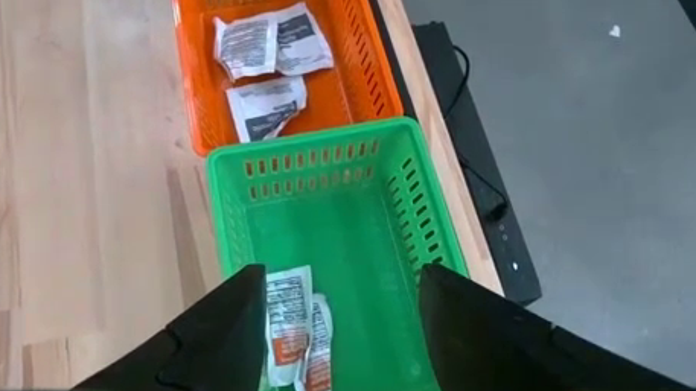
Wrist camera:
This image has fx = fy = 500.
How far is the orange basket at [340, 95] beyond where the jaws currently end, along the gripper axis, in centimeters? Something like 23.6 centimeters.
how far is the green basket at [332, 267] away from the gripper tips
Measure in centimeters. 18.2 centimeters away.
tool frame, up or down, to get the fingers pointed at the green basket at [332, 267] Move the gripper down.
